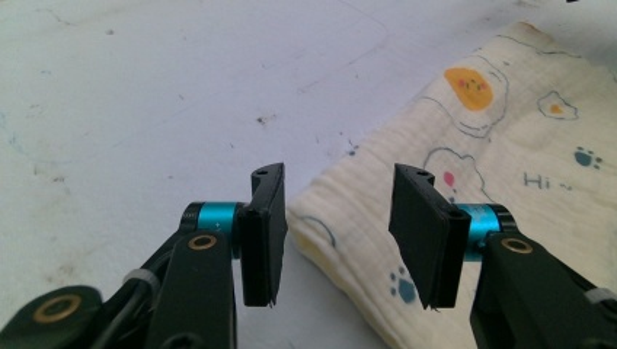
(1) If I'm looking through this camera, how far away is the spot at pixel (441, 38)? Measure in mm. Format: JSON
Solution: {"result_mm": 289}
(2) how far is the spot at pixel (409, 301) from the spot at pixel (259, 201) in real life
Measure in mm. Format: JSON
Solution: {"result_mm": 95}
(3) Compare the spot at pixel (363, 237) with the spot at pixel (162, 144): which one is closer to the camera? Format: JSON
Solution: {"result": "spot at pixel (363, 237)"}
(4) Distance of the spot at pixel (333, 332) from the lens? Measure in mm. Format: JSON
Solution: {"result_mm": 129}
